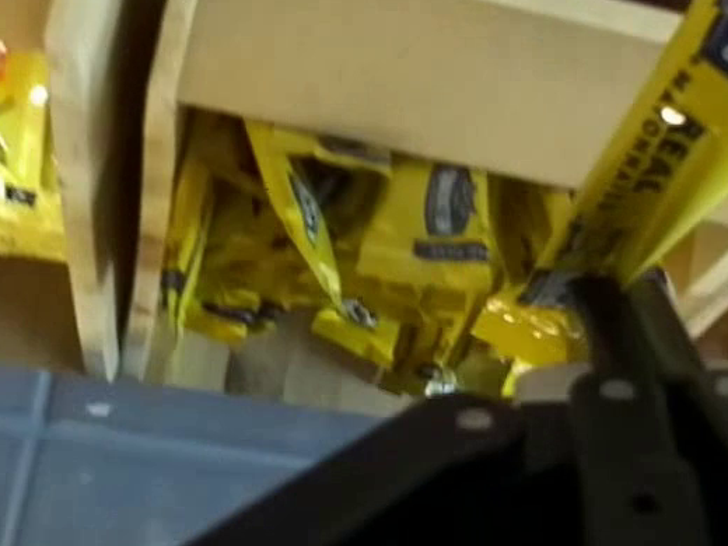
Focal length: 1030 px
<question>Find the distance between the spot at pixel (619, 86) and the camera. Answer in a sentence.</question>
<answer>It's 0.253 meters away.</answer>
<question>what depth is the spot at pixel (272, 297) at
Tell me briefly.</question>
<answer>Roughly 0.310 meters.</answer>
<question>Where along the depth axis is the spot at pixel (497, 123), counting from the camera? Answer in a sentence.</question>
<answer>I'd estimate 0.247 meters.</answer>
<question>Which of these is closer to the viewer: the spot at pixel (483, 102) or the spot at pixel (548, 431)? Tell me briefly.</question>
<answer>Going with the spot at pixel (548, 431).</answer>
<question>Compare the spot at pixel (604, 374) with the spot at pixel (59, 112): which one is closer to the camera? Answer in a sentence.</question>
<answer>That would be the spot at pixel (604, 374).</answer>
